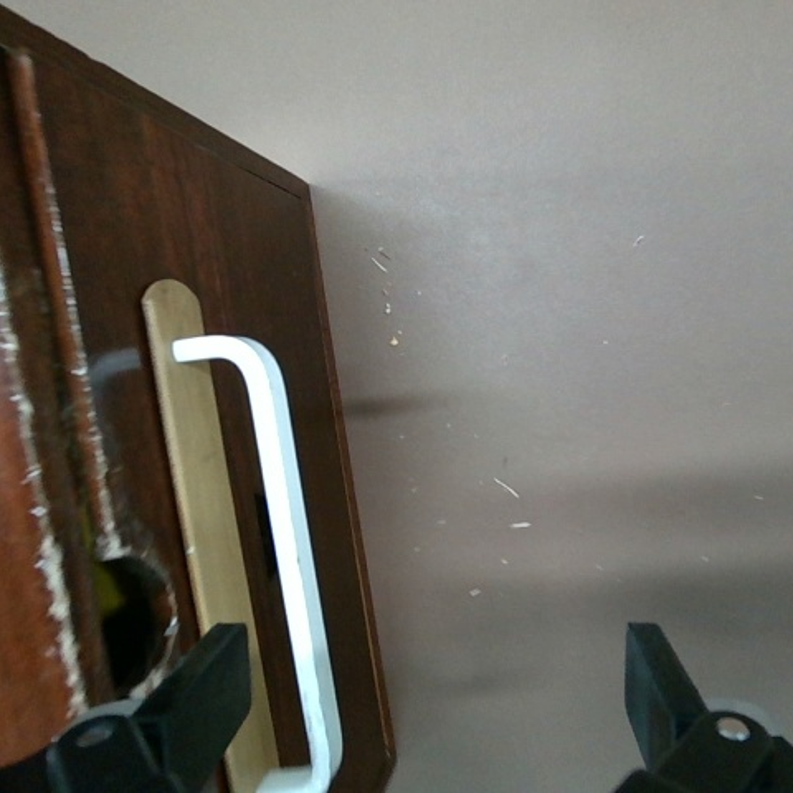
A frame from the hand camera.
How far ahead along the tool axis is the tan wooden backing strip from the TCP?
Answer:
~53 millimetres
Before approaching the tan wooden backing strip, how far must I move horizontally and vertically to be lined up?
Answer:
91 millimetres left and 89 millimetres up
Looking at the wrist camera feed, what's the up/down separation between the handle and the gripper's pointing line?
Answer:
69 millimetres up
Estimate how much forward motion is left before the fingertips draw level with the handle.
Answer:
~48 millimetres
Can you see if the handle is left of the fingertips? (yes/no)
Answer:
yes
